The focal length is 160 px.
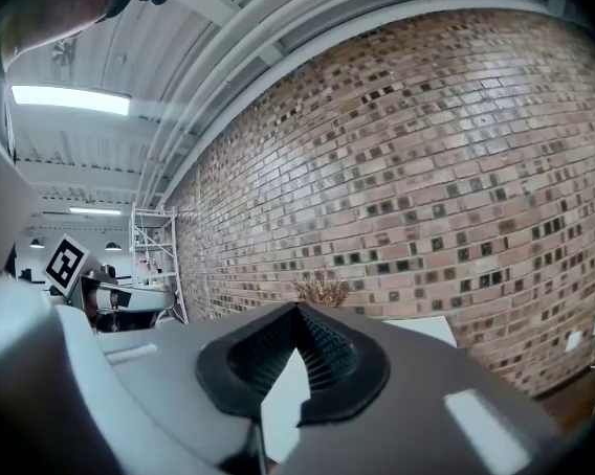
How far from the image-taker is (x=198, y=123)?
162.1 cm

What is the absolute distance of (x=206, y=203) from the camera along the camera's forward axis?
55.19 inches

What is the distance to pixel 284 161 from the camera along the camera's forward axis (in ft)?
2.81

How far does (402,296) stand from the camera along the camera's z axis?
552 millimetres

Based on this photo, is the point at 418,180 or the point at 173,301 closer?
the point at 173,301

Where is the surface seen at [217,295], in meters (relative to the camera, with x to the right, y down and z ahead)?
(-0.731, 0.539, 1.332)

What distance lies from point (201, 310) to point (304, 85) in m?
2.28

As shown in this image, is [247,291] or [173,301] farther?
[247,291]

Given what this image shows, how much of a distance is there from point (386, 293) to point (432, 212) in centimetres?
36.6

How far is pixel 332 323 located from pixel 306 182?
776 mm

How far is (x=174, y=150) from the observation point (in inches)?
59.54

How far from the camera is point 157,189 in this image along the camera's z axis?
254.3 centimetres

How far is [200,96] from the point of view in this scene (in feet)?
3.12

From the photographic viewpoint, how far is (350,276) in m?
0.68

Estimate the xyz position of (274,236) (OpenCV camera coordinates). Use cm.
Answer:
(-13.0, -0.3, 91.0)

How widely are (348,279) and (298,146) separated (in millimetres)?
739

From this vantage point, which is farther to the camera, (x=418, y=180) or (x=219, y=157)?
(x=219, y=157)

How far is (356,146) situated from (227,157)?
3.523 feet

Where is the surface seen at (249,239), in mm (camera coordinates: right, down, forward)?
(-319, 12, 1037)

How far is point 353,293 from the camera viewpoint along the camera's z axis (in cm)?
66.7

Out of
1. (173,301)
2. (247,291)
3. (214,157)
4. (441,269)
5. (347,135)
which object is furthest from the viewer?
(214,157)

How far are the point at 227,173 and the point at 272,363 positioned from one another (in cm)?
138.6

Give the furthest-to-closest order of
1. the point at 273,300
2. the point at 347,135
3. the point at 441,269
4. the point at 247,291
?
the point at 247,291, the point at 273,300, the point at 347,135, the point at 441,269
